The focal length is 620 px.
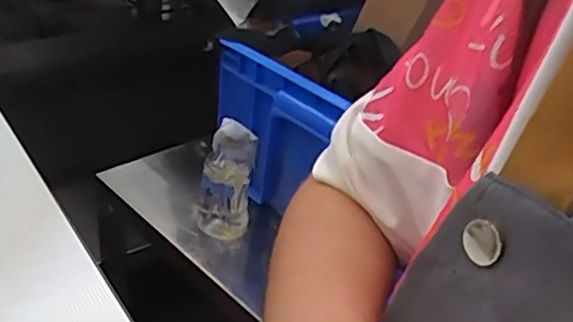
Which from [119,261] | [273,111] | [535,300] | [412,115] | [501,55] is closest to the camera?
[535,300]

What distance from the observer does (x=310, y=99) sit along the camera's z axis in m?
0.681

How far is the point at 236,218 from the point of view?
0.752 m

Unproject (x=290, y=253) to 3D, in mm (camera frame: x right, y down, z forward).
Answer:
(2, 46, 308)

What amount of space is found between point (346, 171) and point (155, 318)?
83.5 centimetres

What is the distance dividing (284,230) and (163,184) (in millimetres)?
546

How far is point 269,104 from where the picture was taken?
0.744 metres

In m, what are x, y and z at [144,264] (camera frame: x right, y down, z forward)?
(-0.245, 0.179, 1.048)

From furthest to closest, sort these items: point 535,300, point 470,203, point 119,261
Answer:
1. point 119,261
2. point 470,203
3. point 535,300

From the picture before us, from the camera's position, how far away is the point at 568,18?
216 mm

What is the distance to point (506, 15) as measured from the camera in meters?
0.235

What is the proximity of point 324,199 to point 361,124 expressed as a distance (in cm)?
4.4

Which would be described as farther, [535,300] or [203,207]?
[203,207]

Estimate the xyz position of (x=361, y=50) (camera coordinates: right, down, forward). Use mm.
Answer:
(81, -121, 694)

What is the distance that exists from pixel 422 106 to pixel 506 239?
0.103 m

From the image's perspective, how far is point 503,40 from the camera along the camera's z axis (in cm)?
23.6

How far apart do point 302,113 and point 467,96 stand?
17.39 inches

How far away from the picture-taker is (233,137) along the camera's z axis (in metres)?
0.701

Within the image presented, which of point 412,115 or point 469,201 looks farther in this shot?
point 412,115

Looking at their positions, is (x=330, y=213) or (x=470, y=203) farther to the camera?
(x=330, y=213)

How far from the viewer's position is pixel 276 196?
2.753 feet

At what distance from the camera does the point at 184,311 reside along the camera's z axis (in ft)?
3.616

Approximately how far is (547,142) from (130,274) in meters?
0.921
